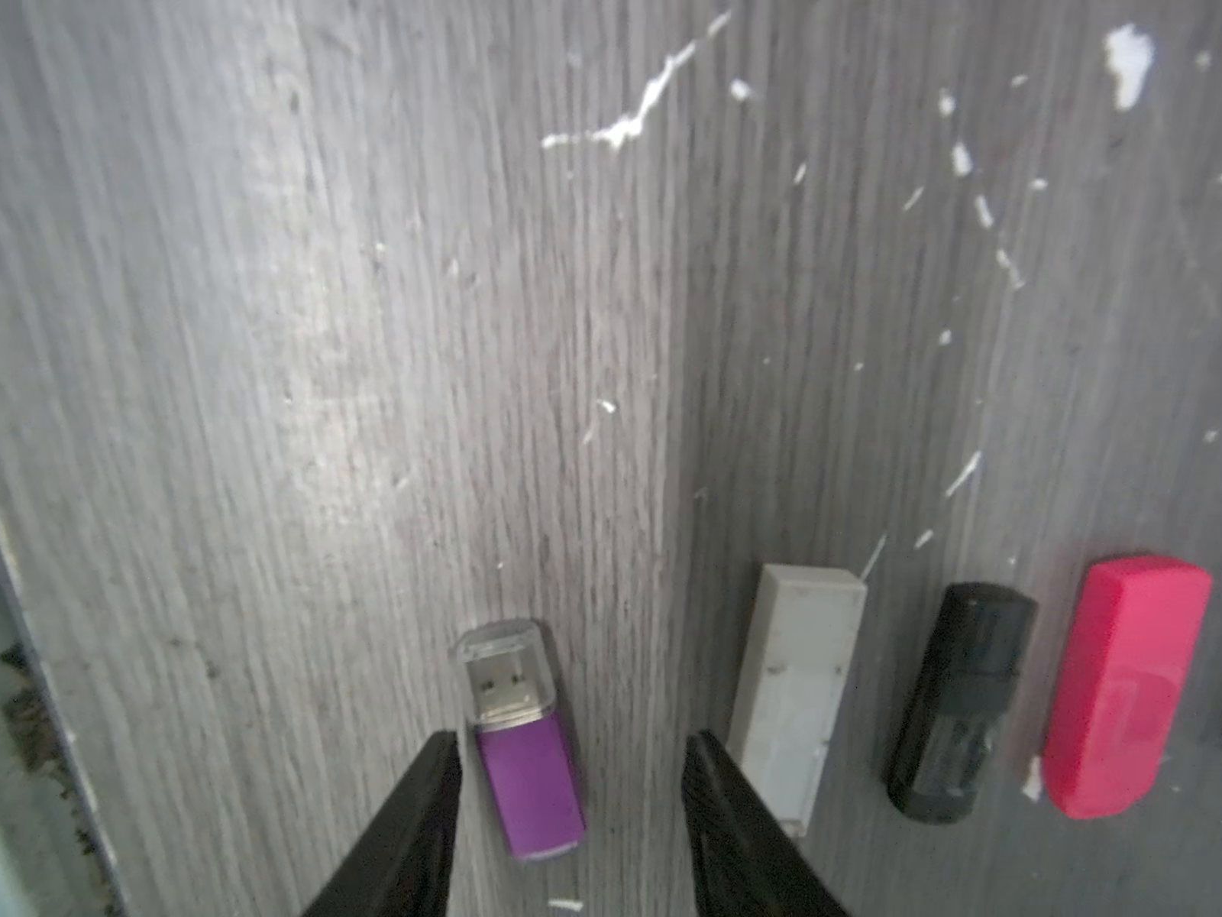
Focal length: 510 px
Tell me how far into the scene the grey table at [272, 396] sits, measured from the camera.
8.5cm

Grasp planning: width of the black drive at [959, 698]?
1.8cm

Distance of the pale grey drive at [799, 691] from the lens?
10.1cm

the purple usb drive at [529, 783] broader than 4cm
no

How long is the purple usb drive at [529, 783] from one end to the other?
4.6cm

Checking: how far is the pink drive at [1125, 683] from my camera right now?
10.3cm

